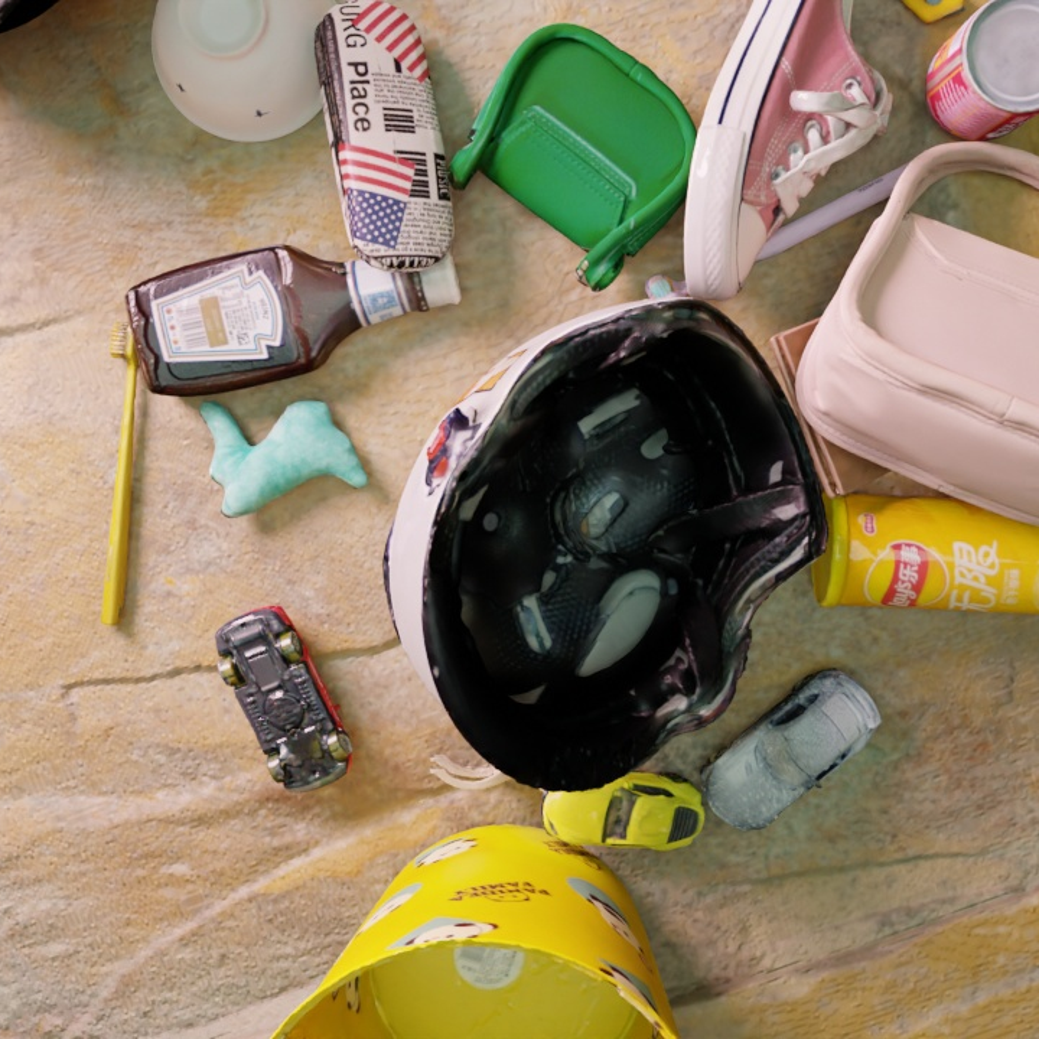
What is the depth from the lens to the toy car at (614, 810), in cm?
81.8
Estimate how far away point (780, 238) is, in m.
0.80
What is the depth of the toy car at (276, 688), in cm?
81.8
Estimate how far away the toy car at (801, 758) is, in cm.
82.2
